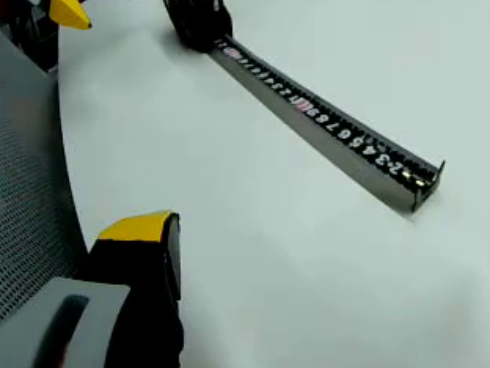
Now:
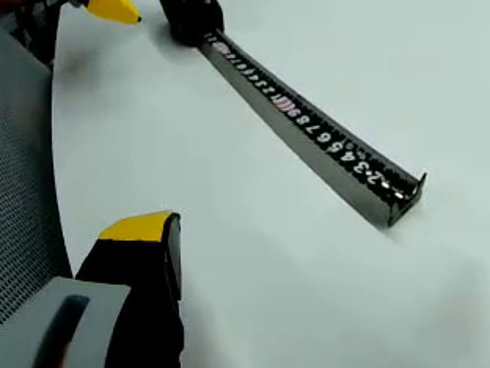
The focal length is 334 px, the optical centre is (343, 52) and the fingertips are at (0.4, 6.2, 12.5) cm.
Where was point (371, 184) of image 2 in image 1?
[393, 174]
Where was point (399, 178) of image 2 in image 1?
[419, 167]
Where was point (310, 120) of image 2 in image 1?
[329, 118]
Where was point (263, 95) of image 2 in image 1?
[280, 96]
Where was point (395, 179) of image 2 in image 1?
[416, 168]
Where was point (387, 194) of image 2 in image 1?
[409, 182]
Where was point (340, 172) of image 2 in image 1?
[362, 165]
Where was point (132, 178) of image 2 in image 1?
[150, 181]
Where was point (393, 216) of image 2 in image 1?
[417, 202]
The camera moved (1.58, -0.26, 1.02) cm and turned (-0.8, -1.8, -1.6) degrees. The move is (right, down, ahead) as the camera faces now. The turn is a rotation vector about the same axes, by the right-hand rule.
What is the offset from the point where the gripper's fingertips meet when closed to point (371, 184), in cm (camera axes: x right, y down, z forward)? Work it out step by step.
In image 1: (393, 174)
Lens distortion: small
With the camera's turn undone = (393, 174) rotated by (0.8, 1.8, 1.6) degrees = (400, 171)
Disparity in x = 400 - 371 = 29 px
Pixels from centre = 400 - 343 = 57 px
Depth = (focal length · move right - pixels from centre · move ahead) / disparity = (334 · 1.58 - 57 · 1.02) / 29 = (527.72 - 58.14) / 29 = 469.58 / 29 = 16.2 cm
Right of the camera ≈ 1.4 cm
Down from the camera ≈ 6.8 cm
Offset = (right, down, depth) - fingertips = (1.4, 6.8, 16.2) - (0.4, 6.2, 12.5) = (1.0, 0.6, 3.7) cm
Between the fingers? no
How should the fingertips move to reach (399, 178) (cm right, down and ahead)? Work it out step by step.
In image 1: (419, 167)
Lens distortion: small
With the camera's turn undone = (419, 167) rotated by (0.8, 1.8, 1.6) degrees = (427, 165)
Disparity in x = 427 - 399 = 28 px
Pixels from centre = 427 - 343 = 84 px
Depth = (focal length · move right - pixels from centre · move ahead) / disparity = (334 · 1.58 - 84 · 1.02) / 28 = (527.72 - 85.68) / 28 = 442.04 / 28 = 15.8 cm
Right of the camera ≈ 2.8 cm
Down from the camera ≈ 6.4 cm
Offset = (right, down, depth) - fingertips = (2.8, 6.4, 15.8) - (0.4, 6.2, 12.5) = (2.4, 0.2, 3.3) cm
Between the fingers? no
